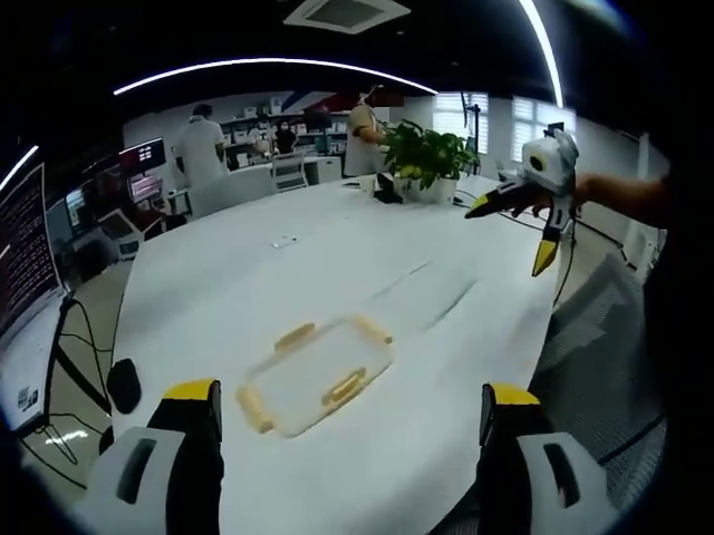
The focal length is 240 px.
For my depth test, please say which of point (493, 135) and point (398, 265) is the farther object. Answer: Point (493, 135).
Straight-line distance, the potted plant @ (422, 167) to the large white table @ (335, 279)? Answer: 23.1 inches.
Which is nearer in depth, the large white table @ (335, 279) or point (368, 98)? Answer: The large white table @ (335, 279).
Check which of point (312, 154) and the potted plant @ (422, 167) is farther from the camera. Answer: Point (312, 154).
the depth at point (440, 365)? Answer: 10.6 inches.
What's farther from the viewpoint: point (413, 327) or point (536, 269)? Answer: Point (413, 327).
